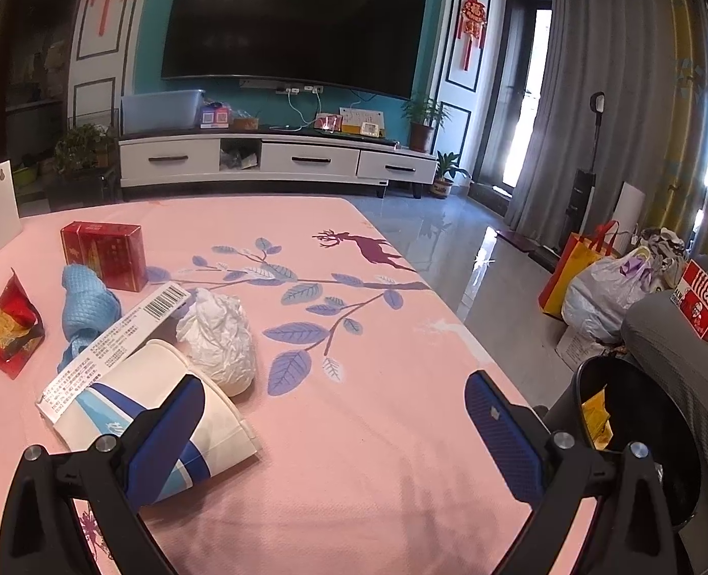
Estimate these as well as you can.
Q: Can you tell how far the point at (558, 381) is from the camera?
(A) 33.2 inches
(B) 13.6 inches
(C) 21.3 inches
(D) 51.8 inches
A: (A) 33.2 inches
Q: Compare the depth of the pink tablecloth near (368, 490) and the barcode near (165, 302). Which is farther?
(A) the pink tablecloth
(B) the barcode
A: (B) the barcode
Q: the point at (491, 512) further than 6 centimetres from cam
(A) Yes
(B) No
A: (A) Yes
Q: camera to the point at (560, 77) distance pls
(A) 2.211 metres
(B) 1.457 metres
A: (B) 1.457 metres
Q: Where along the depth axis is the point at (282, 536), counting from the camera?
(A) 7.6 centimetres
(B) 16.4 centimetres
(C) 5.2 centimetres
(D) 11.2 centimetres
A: (D) 11.2 centimetres
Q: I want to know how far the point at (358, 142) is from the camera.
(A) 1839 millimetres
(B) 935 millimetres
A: (A) 1839 millimetres
